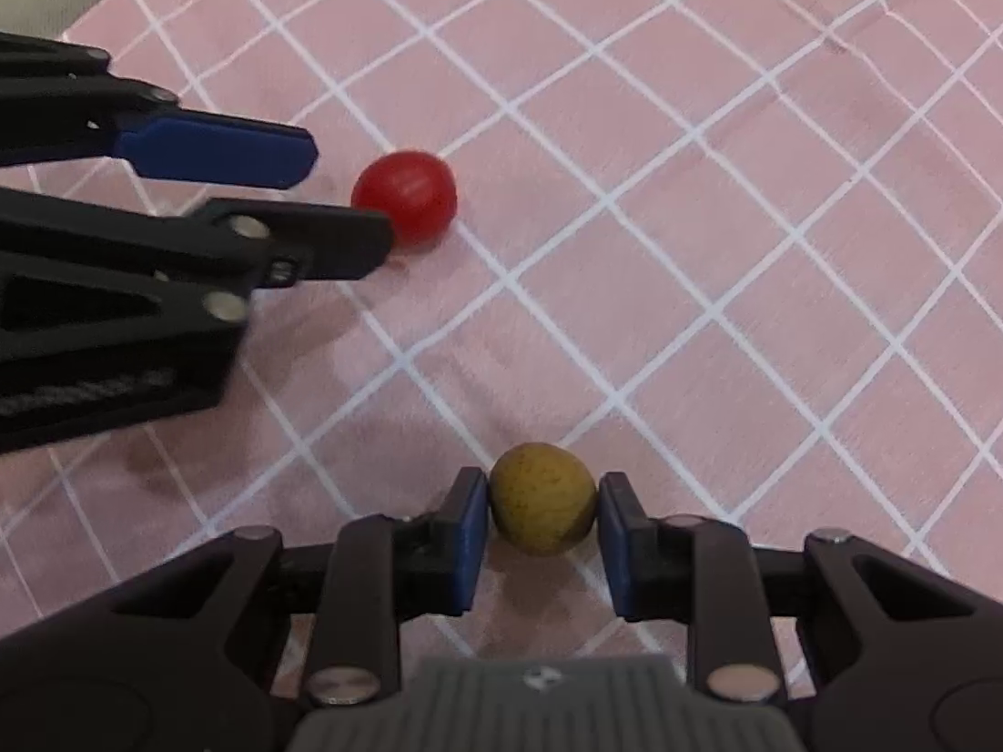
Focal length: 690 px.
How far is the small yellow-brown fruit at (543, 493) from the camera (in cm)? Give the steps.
Physical size ≈ 2.4 cm
Edges: (543, 442), (543, 556)
Apparent size = 556 − 442 = 114 px
Distance from the camera = focal length × physical size / apparent size = 690 × 2.4 / 114 = 14.5 cm
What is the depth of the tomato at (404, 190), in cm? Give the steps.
Physical size ≈ 2.9 cm
Edges: (374, 160), (446, 231)
Apparent size = √((446 − 374)² + (231 − 160)²) = 101 px
Distance from the camera = focal length × physical size / apparent size = 690 × 2.9 / 101 = 19.8 cm
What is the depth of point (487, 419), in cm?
18.6
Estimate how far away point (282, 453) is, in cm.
18.3
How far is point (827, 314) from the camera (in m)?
0.20
